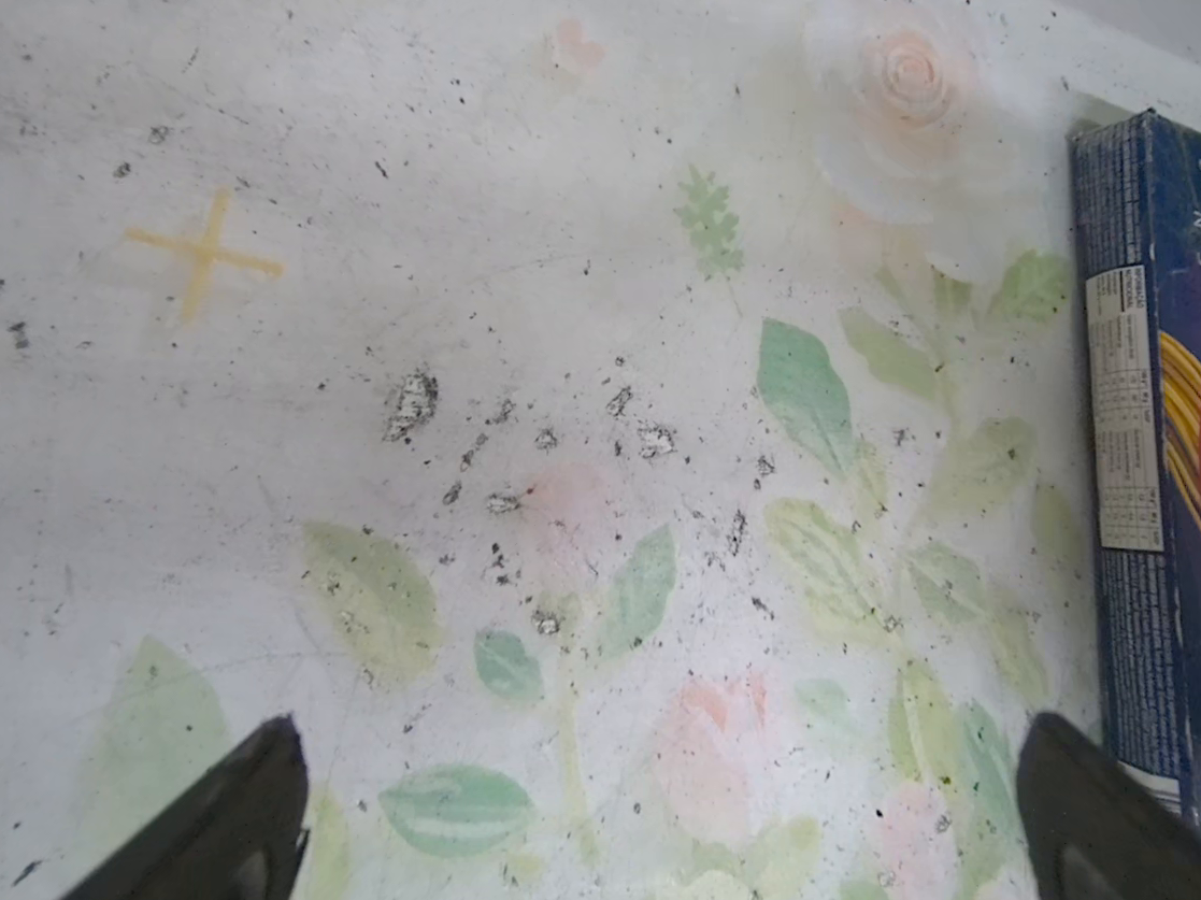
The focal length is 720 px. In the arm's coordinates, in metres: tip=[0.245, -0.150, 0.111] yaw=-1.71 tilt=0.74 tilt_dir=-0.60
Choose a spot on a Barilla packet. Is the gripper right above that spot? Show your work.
Barilla packet: pixel (1190, 488)
Spot straight below the gripper: (527, 632)
Error right in the picture ≈ 0.227 m
Error up in the picture ≈ 0.034 m
Picture right, in the arm's axes = (cos(yaw), sin(yaw)) = (cos(-1.71), sin(-1.71)) = (-0.139, -0.990)
Picture up, in the arm's axes = (-sin(yaw), cos(yaw)) = (0.990, -0.139)
Move = error right × picture right + error up × picture up = 0.227 × (-0.139, -0.990) + 0.034 × (0.990, -0.139) = (0.002, -0.229) m
Goal = tip + move = (0.245, -0.150) + (0.002, -0.229) = (0.247, -0.379) m
Distance to move = √(0.002² + (-0.229)²) = 0.229 m
Lined up (within 0.02 m)? 0.229 ≥ 0.02, so no
